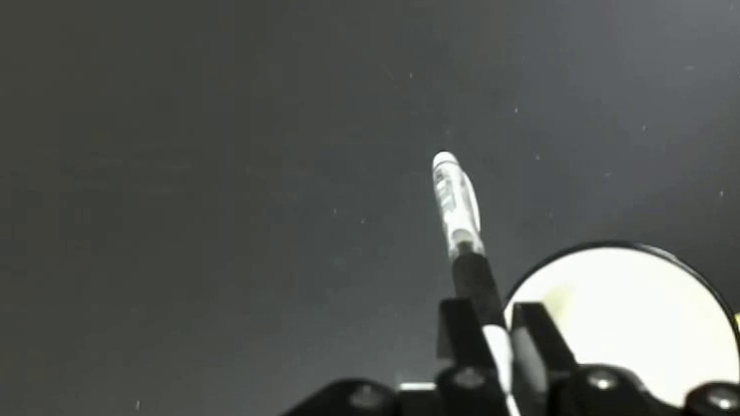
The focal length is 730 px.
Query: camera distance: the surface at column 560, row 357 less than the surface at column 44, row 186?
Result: yes
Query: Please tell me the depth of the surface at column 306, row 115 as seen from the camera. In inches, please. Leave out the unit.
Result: 17.6
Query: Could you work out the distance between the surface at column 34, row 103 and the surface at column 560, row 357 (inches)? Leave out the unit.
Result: 18.9
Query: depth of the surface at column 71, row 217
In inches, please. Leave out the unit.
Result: 19.4
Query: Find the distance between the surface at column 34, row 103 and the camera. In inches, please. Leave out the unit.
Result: 20.5
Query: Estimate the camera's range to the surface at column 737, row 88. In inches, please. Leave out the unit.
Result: 14.6
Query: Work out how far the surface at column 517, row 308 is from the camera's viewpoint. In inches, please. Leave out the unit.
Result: 6.4
